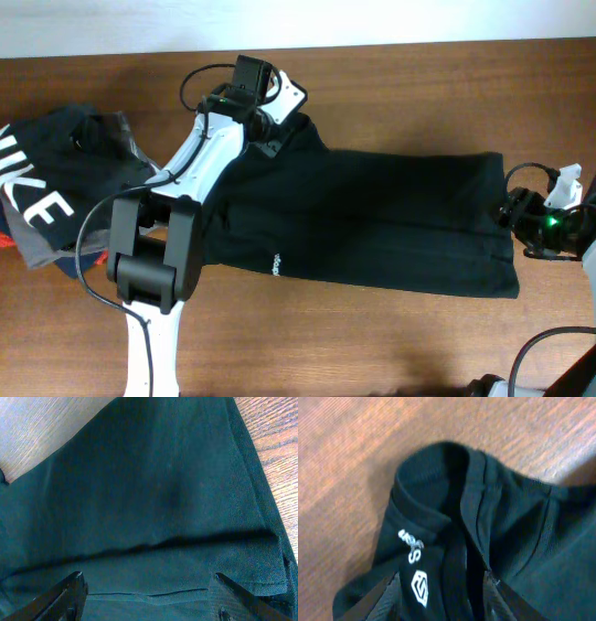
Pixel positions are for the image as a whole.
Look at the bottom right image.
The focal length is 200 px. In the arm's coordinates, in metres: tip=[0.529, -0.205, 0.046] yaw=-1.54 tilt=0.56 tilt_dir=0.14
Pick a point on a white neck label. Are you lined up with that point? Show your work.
White neck label: at (419, 586)
Where the gripper would land: (445, 568)
Gap right in the image: about -0.016 m
Gap up in the image: about -0.013 m
Image right, in the arm's axes = (cos(yaw), sin(yaw)) = (cos(-1.54), sin(-1.54)) = (0.031, -1.000)
Image up, in the arm's axes = (-sin(yaw), cos(yaw)) = (1.000, 0.031)
Move = gap right * image right + gap up * image up = -0.016 * (0.031, -1.000) + (-0.013) * (1.000, 0.031) = (-0.013, 0.016) m
New position = tip + move = (0.529, -0.205) + (-0.013, 0.016) = (0.516, -0.189) m
Length of the move = sqrt((-0.013)^2 + 0.016^2) = 0.021 m
Lined up (within 0.02 m)? 0.021 >= 0.02, so no
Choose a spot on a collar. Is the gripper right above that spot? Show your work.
Collar: at (430, 490)
Where the gripper would land: (445, 568)
Gap right in the image: about -0.011 m
Gap up in the image: about 0.051 m
Image right, in the arm's axes = (cos(yaw), sin(yaw)) = (cos(-1.54), sin(-1.54)) = (0.031, -1.000)
Image up, in the arm's axes = (-sin(yaw), cos(yaw)) = (1.000, 0.031)
Move = gap right * image right + gap up * image up = -0.011 * (0.031, -1.000) + 0.051 * (1.000, 0.031) = (0.051, 0.013) m
New position = tip + move = (0.529, -0.205) + (0.051, 0.013) = (0.580, -0.192) m
Length of the move = sqrt(0.051^2 + 0.013^2) = 0.053 m
Lined up (within 0.02 m)? 0.053 >= 0.02, so no
